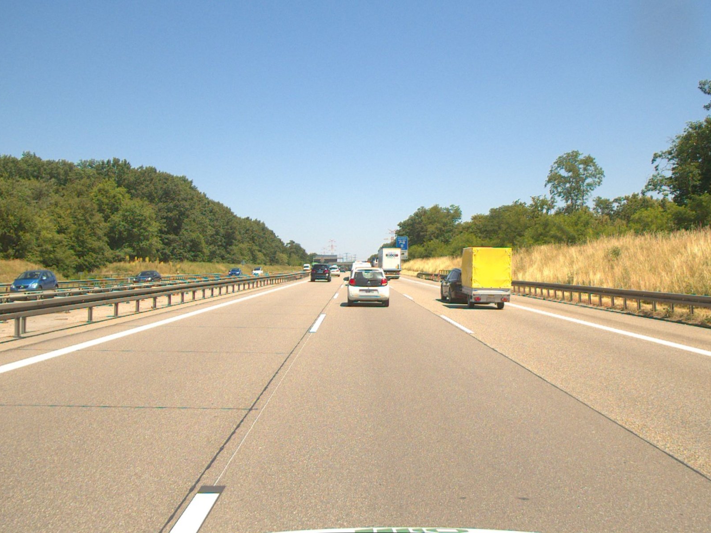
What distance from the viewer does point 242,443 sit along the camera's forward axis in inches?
250

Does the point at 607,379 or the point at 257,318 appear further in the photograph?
the point at 257,318

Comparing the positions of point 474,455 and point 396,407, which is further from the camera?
point 396,407

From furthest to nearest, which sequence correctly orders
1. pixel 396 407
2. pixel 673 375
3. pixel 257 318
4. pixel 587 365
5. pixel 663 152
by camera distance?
pixel 663 152 > pixel 257 318 > pixel 587 365 > pixel 673 375 > pixel 396 407

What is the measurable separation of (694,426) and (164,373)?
6934 millimetres

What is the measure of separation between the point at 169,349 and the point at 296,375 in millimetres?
4010

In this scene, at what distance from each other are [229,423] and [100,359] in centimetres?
558

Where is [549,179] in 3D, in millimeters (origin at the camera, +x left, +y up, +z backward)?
(-20610, 8782, -75643)

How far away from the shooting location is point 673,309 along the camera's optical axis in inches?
956

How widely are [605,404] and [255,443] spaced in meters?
4.12

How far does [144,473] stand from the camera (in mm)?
5317

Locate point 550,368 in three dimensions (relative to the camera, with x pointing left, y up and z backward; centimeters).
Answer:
(-300, -150, -1094)

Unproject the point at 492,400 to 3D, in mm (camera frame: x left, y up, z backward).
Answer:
(-1595, -1486, -8315)

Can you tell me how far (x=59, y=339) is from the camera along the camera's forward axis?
48.6 ft

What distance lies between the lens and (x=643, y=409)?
7.94m

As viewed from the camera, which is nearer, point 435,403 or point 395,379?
point 435,403

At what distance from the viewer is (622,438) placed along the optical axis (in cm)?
644

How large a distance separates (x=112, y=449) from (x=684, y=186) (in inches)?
3189

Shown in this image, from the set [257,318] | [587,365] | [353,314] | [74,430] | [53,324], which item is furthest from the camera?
[353,314]

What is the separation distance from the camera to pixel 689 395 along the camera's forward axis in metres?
8.84

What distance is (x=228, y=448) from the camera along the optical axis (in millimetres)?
6108

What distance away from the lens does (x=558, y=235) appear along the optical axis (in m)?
59.1

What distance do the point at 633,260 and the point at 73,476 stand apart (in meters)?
33.1
